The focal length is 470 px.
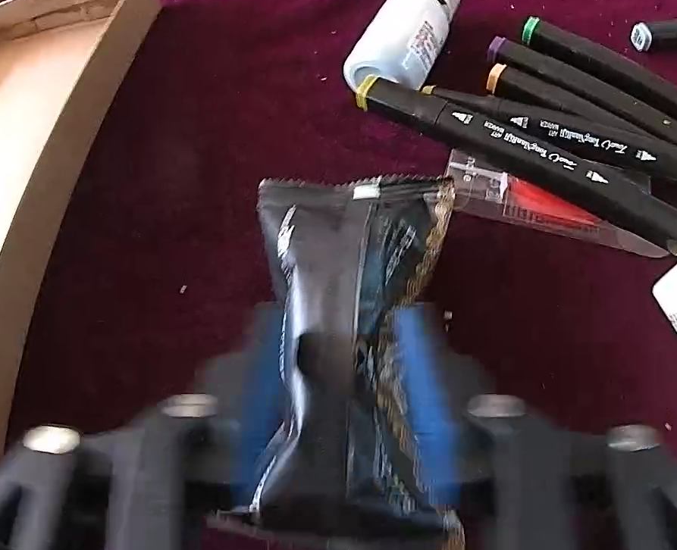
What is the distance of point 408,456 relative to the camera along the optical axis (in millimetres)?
90

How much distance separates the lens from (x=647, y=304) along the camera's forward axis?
13.5 cm

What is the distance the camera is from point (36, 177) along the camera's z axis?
6.75 inches

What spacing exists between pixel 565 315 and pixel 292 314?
0.090 meters

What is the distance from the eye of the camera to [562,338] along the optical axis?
0.138 m

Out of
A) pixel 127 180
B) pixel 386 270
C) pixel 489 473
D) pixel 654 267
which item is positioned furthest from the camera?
pixel 127 180

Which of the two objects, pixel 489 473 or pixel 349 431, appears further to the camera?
pixel 349 431

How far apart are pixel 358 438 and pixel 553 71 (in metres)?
0.165

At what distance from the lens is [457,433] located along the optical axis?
0.076 metres

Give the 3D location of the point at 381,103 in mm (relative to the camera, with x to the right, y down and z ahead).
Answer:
(16, -63, 165)

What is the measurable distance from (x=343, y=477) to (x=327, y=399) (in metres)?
0.017

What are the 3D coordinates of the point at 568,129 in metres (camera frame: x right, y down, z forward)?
(0.086, -0.051, 0.153)

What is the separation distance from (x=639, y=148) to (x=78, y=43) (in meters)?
0.319

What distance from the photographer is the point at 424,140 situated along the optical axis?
17.0cm

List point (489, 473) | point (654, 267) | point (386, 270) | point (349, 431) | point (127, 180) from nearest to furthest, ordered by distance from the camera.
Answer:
1. point (489, 473)
2. point (349, 431)
3. point (386, 270)
4. point (654, 267)
5. point (127, 180)

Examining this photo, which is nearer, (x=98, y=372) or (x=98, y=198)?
(x=98, y=372)

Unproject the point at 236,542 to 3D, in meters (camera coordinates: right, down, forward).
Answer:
(-0.031, 0.085, 0.127)

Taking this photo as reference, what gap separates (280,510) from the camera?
0.085 m

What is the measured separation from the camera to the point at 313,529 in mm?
86

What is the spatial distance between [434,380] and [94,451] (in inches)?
2.54

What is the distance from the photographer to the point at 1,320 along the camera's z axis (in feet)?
0.511

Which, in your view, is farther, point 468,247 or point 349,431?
point 468,247

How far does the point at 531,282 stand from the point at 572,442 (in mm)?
83
